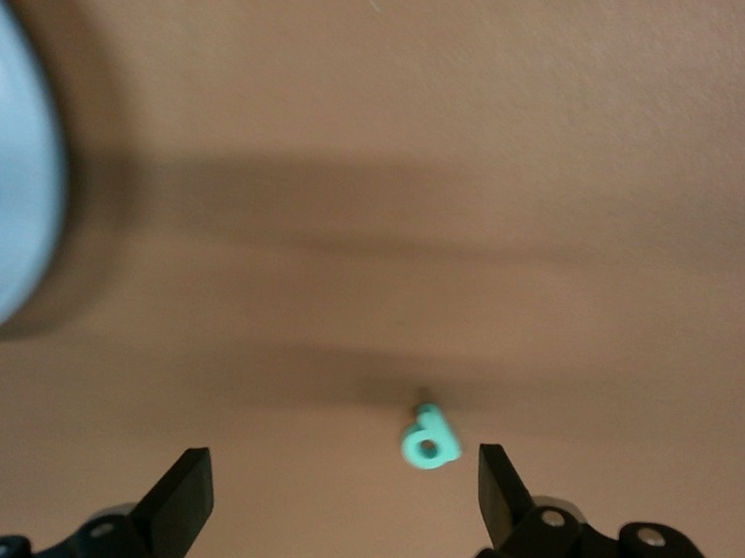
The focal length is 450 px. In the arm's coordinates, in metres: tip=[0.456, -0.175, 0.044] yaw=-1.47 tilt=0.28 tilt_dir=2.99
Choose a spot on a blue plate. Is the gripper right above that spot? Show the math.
Blue plate: at (32, 148)
Going straight down, the gripper lands at: (362, 373)
Offset right in the image ~ -0.129 m
Offset up in the image ~ 0.107 m
Image right, in the arm's axes = (cos(yaw), sin(yaw)) = (cos(-1.47), sin(-1.47)) = (0.101, -0.995)
Image up, in the arm's axes = (-sin(yaw), cos(yaw)) = (0.995, 0.101)
Move = offset right * image right + offset up * image up = -0.129 * (0.101, -0.995) + 0.107 * (0.995, 0.101) = (0.093, 0.139) m
Target = tip + move = (0.456, -0.175) + (0.093, 0.139) = (0.549, -0.036) m
Distance to move = sqrt(0.093**2 + 0.139**2) = 0.167 m
Lined up (within 0.02 m)? 0.167 >= 0.02, so no
